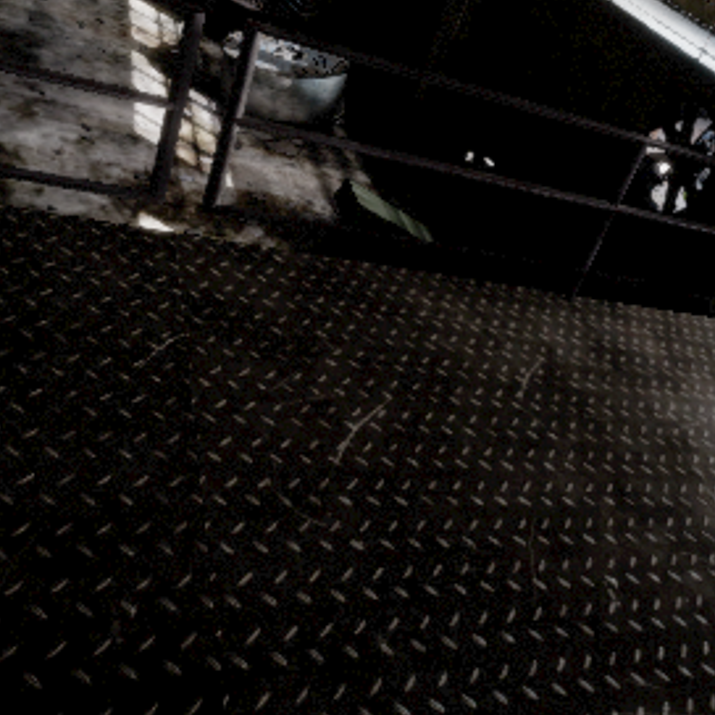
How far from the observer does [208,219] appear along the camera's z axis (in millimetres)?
11305

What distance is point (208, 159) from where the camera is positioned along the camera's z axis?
12697 mm

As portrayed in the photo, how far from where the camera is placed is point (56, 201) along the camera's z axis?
1061 cm

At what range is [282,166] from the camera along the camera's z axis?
43.7 feet

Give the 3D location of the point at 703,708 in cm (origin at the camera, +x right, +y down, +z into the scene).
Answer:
(72, 73, 167)

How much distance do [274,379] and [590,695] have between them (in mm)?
1045

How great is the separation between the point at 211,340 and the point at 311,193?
1089cm

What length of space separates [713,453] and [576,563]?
0.82 m

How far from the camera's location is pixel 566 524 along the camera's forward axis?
2020mm

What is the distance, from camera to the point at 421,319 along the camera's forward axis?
262 cm

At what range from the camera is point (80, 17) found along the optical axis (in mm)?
15848

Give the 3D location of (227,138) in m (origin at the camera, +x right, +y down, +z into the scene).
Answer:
(-0.33, -0.61, 2.40)

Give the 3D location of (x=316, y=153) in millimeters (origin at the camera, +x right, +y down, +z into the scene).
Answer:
(-550, -3376, 14148)

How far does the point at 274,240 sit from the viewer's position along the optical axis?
37.3 feet

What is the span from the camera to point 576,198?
2743 millimetres

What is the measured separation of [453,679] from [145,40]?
16124 mm
